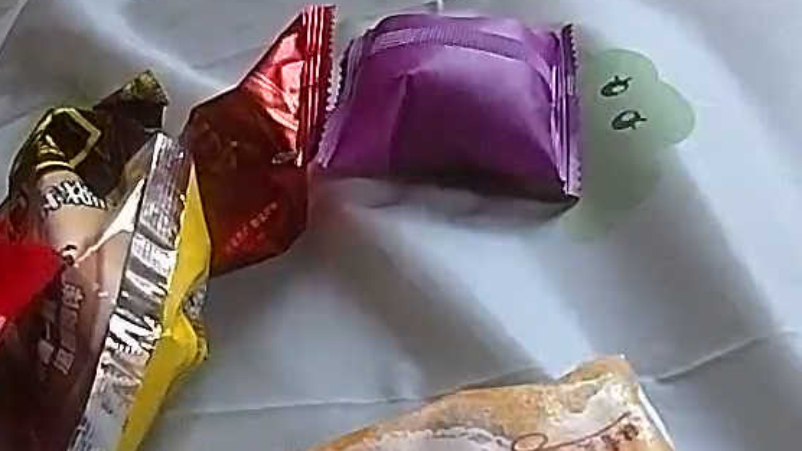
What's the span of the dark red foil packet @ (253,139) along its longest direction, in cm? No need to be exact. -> 5 cm, roughly.
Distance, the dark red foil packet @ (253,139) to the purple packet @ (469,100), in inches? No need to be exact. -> approx 2 in
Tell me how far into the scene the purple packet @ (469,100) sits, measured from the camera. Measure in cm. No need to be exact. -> Somewhere near 19 cm.
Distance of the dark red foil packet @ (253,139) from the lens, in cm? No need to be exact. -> That's 18 cm.
